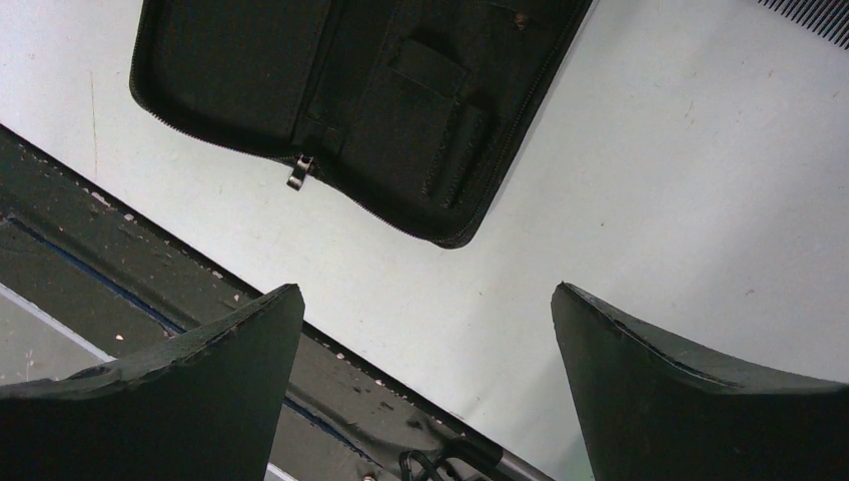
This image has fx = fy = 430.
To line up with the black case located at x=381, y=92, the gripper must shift left.
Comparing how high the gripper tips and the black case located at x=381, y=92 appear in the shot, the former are lower.
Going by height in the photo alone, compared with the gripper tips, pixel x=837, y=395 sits lower.
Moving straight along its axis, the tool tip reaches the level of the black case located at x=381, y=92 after 13.3 centimetres.
